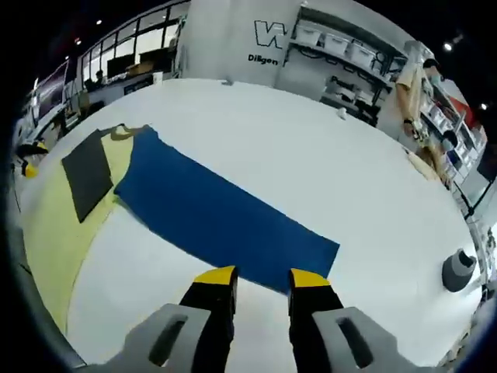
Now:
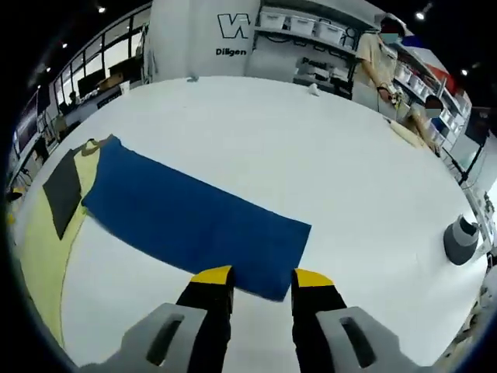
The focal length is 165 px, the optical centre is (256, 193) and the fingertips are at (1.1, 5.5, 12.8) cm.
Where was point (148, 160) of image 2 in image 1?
[185, 157]
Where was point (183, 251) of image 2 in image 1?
[216, 249]
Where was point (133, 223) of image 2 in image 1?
[168, 217]
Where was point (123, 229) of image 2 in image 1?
[156, 222]
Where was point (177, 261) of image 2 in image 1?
[209, 257]
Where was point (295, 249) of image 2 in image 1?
[322, 263]
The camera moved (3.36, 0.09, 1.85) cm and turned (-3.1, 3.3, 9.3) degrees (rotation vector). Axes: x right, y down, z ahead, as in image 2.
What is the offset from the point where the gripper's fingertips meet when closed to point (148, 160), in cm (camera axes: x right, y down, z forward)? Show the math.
Same point in image 1: (185, 157)
Lens distortion: too large to triangulate
Depth by eye ~ 23.2 cm
Right of the camera ~ -18.4 cm
Down from the camera ~ -5.7 cm
Offset = (right, down, depth) - fingertips = (-18.4, -5.7, 23.2) - (1.1, 5.5, 12.8) = (-19.5, -11.2, 10.4) cm
Would the fingertips close on that exact spot? no
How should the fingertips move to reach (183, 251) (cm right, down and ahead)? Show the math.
Same point in image 1: (216, 249)
Lens distortion: too large to triangulate
Depth by eye ~ 14.8 cm
Right of the camera ~ -7.4 cm
Down from the camera ~ 5.8 cm
Offset = (right, down, depth) - fingertips = (-7.4, 5.8, 14.8) - (1.1, 5.5, 12.8) = (-8.5, 0.3, 2.0) cm
Would the fingertips close on that exact spot? no
